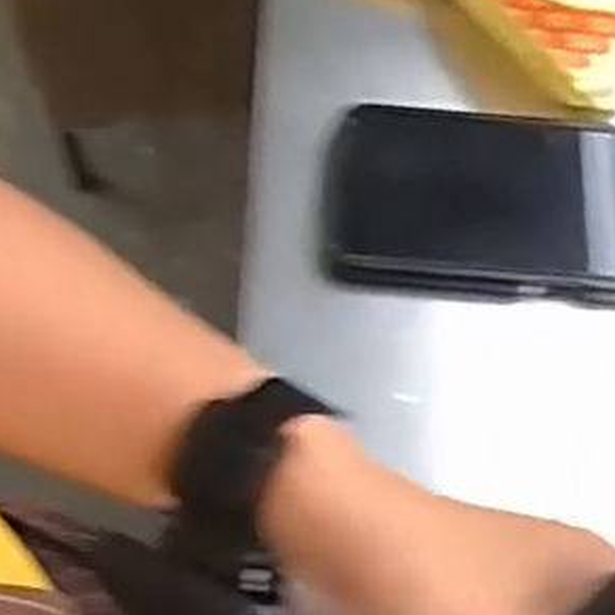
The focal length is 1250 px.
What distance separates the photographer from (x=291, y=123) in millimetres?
543

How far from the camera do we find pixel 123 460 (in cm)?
41.3

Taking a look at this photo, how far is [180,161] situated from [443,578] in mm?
1082

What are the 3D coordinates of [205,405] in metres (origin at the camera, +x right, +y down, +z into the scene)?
(-0.032, 0.031, 0.398)

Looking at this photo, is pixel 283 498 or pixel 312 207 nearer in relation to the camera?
pixel 283 498

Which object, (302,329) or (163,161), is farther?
(163,161)

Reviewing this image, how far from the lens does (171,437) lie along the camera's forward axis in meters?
0.402

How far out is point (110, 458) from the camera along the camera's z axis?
1.362 ft

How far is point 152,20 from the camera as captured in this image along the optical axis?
1.148m

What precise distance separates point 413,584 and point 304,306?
0.188 meters

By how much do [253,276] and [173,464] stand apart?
14.4cm

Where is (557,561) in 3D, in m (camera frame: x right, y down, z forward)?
(0.074, 0.075, 0.368)

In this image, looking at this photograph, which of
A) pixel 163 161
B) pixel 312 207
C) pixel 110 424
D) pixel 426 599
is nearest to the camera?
pixel 426 599

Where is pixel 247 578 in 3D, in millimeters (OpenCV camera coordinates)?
(-19, 87, 401)

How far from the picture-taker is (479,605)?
363mm

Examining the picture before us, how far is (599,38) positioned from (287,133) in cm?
14.3

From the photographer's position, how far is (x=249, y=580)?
1.316ft

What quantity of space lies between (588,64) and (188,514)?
270 millimetres

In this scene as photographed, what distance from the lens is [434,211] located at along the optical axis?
52.6cm

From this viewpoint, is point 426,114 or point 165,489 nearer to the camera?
point 165,489

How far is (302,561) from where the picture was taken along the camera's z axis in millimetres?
381

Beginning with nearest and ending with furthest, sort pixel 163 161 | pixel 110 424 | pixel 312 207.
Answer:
pixel 110 424, pixel 312 207, pixel 163 161

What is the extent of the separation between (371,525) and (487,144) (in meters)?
0.221
